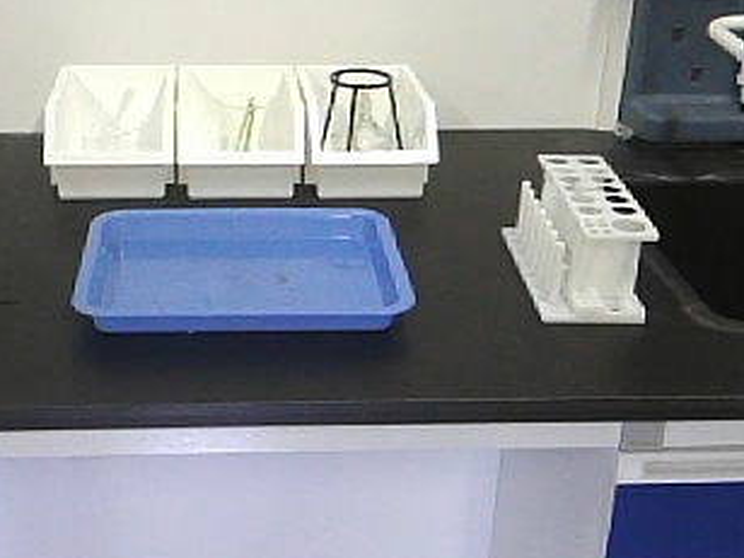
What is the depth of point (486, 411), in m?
1.03
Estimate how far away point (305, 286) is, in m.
1.23
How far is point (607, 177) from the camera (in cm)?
126.8
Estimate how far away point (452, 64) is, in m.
1.66
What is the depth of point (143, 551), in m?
1.54
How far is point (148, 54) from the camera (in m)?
1.63
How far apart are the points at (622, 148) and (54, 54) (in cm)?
79.5
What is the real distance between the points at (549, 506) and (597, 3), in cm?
73.4
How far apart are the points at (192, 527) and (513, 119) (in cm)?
72.4
